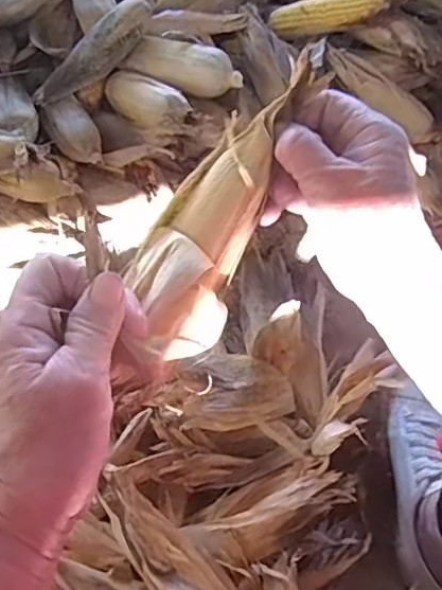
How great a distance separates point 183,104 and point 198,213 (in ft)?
1.42

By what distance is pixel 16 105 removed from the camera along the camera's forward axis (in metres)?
0.76

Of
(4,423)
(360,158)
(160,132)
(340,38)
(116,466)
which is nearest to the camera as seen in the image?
(4,423)

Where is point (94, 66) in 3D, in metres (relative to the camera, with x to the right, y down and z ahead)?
(-0.170, -0.308, 0.790)

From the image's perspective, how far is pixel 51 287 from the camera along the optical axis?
274mm

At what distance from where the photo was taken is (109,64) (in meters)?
0.80

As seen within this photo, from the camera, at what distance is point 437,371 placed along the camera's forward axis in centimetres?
31.0

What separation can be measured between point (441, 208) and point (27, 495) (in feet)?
2.34

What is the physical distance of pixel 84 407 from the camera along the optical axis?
0.25m

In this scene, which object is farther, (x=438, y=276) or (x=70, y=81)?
(x=70, y=81)

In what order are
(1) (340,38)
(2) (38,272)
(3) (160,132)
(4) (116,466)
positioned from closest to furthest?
(2) (38,272), (4) (116,466), (3) (160,132), (1) (340,38)

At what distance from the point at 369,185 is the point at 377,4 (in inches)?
24.24

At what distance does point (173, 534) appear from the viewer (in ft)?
1.87

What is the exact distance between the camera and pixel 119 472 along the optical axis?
0.61 meters

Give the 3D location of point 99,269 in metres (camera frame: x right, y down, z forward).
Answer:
(-0.057, -0.012, 0.280)

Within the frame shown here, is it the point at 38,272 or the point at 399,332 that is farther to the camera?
the point at 399,332

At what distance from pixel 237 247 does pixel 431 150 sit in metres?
0.61

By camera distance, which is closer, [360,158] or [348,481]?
[360,158]

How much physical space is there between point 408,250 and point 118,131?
0.63m

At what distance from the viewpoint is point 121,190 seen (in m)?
0.83

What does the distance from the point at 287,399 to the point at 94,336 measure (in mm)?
463

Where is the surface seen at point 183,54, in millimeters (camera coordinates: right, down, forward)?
(-49, -318, 780)

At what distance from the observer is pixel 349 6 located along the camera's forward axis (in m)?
0.81
